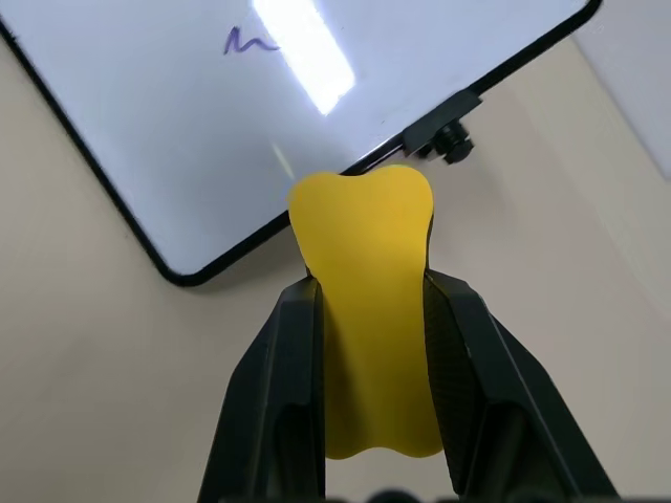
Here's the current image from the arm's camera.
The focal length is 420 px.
The spot at (379, 371) sits 91 mm from the camera.
The camera sees the scribbled marker squiggle at (251, 41) at a depth of 154 mm.
For the spot at (398, 184) versus the spot at (308, 459), closer to the camera is the spot at (308, 459).
In this image, the depth of the spot at (403, 189) is roughly 102 mm.
